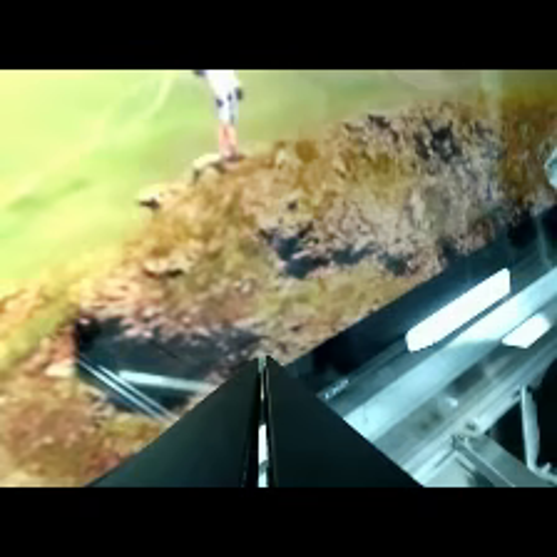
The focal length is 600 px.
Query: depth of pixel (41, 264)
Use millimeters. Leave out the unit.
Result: 340
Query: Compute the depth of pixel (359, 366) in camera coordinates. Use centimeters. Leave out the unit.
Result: 52.4
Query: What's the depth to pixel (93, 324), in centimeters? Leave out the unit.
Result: 36.8
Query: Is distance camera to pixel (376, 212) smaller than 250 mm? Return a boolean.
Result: False
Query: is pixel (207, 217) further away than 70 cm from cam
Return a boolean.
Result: False
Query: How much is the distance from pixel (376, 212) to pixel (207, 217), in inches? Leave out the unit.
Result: 6.6
